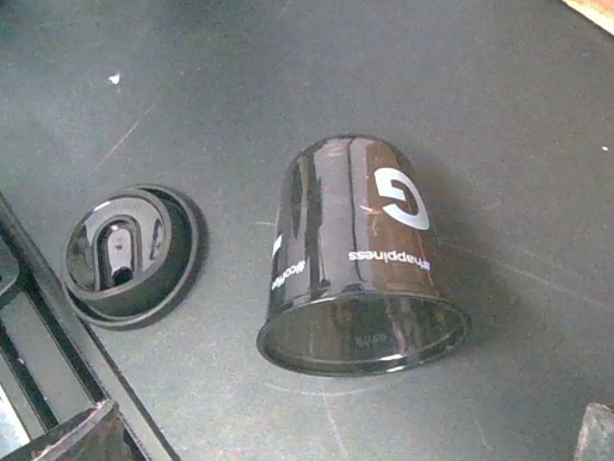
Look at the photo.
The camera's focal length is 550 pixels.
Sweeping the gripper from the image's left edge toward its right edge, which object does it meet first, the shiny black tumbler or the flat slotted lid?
the flat slotted lid

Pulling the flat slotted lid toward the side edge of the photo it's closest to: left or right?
left

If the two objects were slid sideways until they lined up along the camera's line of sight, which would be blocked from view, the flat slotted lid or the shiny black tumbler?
the flat slotted lid

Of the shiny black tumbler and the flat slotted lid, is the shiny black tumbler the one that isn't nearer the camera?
no

